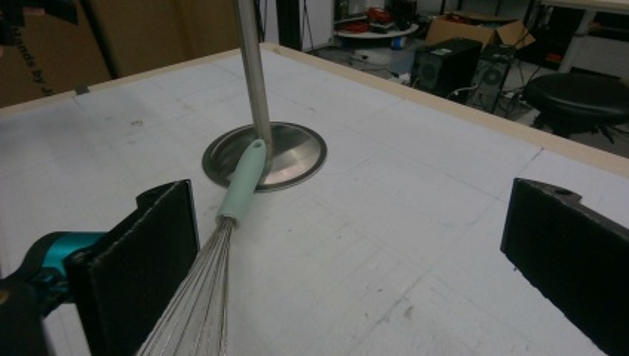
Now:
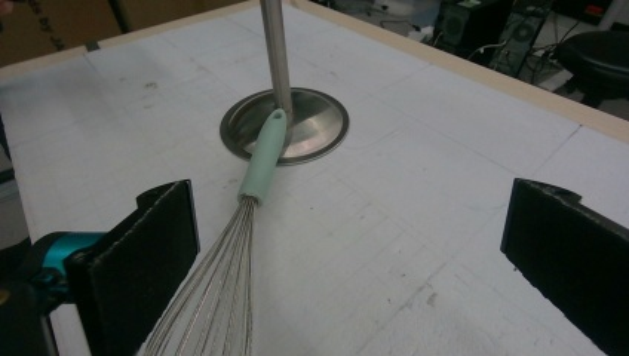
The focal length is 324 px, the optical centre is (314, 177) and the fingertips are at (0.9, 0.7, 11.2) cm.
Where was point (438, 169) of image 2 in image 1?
[412, 191]
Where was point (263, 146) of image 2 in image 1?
[242, 171]
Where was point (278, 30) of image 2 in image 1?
[256, 66]
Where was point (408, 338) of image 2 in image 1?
[386, 351]
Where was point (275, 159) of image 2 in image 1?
[253, 184]
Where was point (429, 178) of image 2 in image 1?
[404, 199]
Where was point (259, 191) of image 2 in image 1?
[237, 212]
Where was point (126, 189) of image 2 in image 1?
[107, 217]
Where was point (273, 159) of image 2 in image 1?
[252, 184]
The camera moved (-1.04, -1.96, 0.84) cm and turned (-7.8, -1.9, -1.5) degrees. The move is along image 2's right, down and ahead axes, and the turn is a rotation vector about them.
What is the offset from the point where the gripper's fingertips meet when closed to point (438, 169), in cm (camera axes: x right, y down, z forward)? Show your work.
Match in image 1: (412, 191)
Lens distortion: small
Without the rotation = (412, 191) rotated by (7.8, 1.9, 1.5) degrees = (424, 149)
Parallax in y = 149 − 169 = -20 px
Pixels from centre = 149 − 177 = -28 px
Depth = (focal length × move down − pixels from centre × move ahead) ÷ parallax = (324 × (-1.96) − (-28) × 0.84) ÷ (-20) = (-635.04 − (-23.52)) ÷ (-20) = -611.52 ÷ (-20) = 30.6 cm
Right of the camera = (x − centre x) × depth ÷ focal length = (438 − 314) × 30.6 ÷ 324 = 11.7 cm
Down from the camera = (y − centre y) × depth ÷ focal length = (169 − 177) × 30.6 ÷ 324 = -0.8 cm
Offset = (right, down, depth) − fingertips = (11.7, -0.8, 30.6) − (0.9, 0.7, 11.2) = (10.8, -1.5, 19.4) cm
Between the fingers? no
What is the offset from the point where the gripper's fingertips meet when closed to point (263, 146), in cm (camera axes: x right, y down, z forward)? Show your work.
Match in image 1: (242, 171)
Lens distortion: small
Without the rotation = (242, 171) rotated by (7.8, 1.9, 1.5) degrees = (253, 125)
Parallax in y = 125 − 146 = -21 px
Pixels from centre = 125 − 177 = -52 px
Depth = (focal length × move down − pixels from centre × move ahead) ÷ parallax = (324 × (-1.96) − (-52) × 0.84) ÷ (-21) = (-635.04 − (-43.68)) ÷ (-21) = -591.36 ÷ (-21) = 28.2 cm
Right of the camera = (x − centre x) × depth ÷ focal length = (263 − 314) × 28.2 ÷ 324 = -4.4 cm
Down from the camera = (y − centre y) × depth ÷ focal length = (146 − 177) × 28.2 ÷ 324 = -2.7 cm
Offset = (right, down, depth) − fingertips = (-4.4, -2.7, 28.2) − (0.9, 0.7, 11.2) = (-5.3, -3.4, 17.0) cm
Between the fingers? no
